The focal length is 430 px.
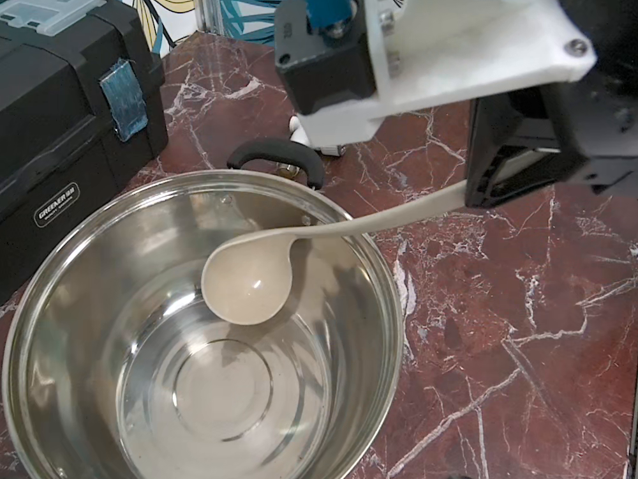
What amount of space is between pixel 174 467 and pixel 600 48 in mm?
340

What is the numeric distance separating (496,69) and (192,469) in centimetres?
31.7

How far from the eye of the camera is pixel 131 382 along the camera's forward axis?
0.351 metres

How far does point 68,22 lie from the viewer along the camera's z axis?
404 millimetres

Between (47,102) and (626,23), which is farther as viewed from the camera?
(47,102)

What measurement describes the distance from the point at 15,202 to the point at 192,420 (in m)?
0.256

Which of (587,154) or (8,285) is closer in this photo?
(587,154)

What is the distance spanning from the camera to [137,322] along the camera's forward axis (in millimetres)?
366

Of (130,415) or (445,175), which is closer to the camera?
(130,415)

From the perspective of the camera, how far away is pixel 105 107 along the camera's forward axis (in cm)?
43.1

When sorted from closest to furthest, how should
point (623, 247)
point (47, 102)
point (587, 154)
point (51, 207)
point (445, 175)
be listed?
1. point (587, 154)
2. point (47, 102)
3. point (51, 207)
4. point (623, 247)
5. point (445, 175)

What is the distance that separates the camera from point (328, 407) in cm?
35.4

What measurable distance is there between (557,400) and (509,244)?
0.153 meters

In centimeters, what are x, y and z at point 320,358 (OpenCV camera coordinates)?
(-0.2, 9.8, 38.2)

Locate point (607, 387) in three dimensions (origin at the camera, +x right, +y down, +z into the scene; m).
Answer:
(0.221, 0.111, 0.392)

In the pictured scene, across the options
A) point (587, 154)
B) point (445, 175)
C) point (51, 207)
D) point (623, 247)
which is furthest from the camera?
point (445, 175)

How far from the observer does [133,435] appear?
1.076ft

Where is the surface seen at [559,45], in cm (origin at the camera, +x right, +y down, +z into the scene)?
(6.8, -5.4, 14.6)

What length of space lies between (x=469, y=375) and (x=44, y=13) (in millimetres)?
534

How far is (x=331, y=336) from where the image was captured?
1.229 ft

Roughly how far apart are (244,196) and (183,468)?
0.212m

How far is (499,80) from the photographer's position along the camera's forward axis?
14.8cm

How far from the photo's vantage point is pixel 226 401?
35.6cm
